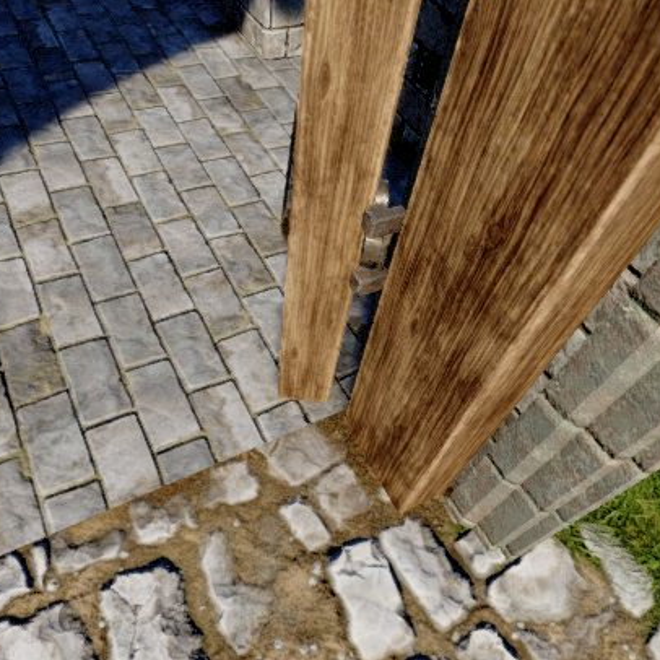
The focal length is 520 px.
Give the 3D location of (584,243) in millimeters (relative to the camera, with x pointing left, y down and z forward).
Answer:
(-399, -132, 822)

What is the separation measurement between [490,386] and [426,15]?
7.03 ft

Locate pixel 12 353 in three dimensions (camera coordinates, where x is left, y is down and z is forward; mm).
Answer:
(1205, 100, 1997)

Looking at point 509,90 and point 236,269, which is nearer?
point 509,90

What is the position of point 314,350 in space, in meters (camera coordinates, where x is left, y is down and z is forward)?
(0.05, 0.08, 1.72)

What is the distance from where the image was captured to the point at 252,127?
3.11 m

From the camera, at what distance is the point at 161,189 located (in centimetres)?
268

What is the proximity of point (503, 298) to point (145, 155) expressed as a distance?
7.83 ft

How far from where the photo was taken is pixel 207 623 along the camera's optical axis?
1515 mm

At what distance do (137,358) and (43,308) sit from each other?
46cm

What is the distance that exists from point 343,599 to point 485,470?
615mm

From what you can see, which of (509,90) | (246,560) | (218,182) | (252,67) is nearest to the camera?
(509,90)

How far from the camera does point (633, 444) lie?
1.09 metres

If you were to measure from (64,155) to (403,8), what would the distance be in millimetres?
2348

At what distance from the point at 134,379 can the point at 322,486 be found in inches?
32.6

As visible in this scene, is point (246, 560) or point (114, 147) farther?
point (114, 147)

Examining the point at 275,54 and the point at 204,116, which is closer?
the point at 204,116

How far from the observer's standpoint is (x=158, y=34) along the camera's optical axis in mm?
3621

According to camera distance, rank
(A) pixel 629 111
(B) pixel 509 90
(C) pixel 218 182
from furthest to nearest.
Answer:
1. (C) pixel 218 182
2. (B) pixel 509 90
3. (A) pixel 629 111

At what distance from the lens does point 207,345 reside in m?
2.13

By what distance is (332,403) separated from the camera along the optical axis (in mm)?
2026

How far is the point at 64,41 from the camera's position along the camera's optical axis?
3.42 m

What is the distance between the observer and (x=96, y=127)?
115 inches
